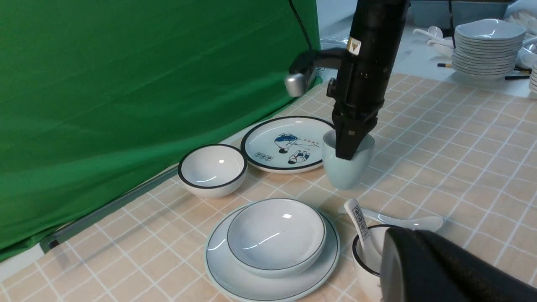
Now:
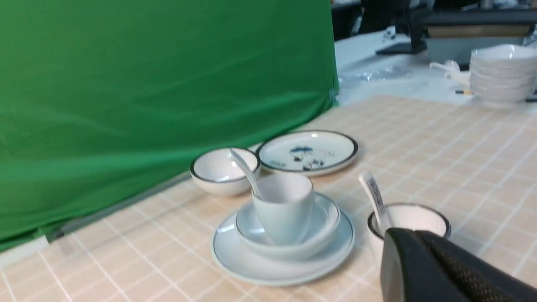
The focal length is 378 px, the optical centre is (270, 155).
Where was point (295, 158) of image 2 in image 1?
[280, 149]
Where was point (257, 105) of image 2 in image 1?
[240, 91]
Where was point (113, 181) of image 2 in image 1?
[100, 183]
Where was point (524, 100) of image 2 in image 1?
[503, 77]
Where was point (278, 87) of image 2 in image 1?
[261, 70]
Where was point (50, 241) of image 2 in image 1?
[45, 251]
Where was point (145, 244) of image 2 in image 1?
[140, 254]
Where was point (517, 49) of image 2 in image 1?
[500, 25]
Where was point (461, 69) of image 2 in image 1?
[444, 36]
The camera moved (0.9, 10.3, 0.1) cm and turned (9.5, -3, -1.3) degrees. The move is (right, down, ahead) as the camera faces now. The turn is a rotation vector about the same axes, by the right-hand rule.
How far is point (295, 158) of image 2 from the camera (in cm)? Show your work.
In image 1: (280, 149)
Lens distortion: small
Without the rotation = (280, 149) rotated by (-9.5, 3, 1.3) degrees = (300, 213)
Parallax in y = 213 − 158 = 55 px
Pixels from centre = 213 − 155 = 58 px
Depth = (focal length × move down − pixels from centre × move ahead) / parallax = (378 × 10.3 − 58 × 0.1) / 55 = (3893.4 − 5.8) / 55 = 3887.6 / 55 = 70.7 cm
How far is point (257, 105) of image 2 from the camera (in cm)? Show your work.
In image 1: (240, 91)
Lens distortion: small
Without the rotation = (240, 91) rotated by (-9.5, 3, 1.3) degrees = (261, 154)
Parallax in y = 154 − 105 = 49 px
Pixels from centre = 154 − 155 = -1 px
Depth = (focal length × move down − pixels from centre × move ahead) / parallax = (378 × 10.3 − (-1) × 0.1) / 49 = (3893.4 − (-0.1)) / 49 = 3893.5 / 49 = 79.5 cm
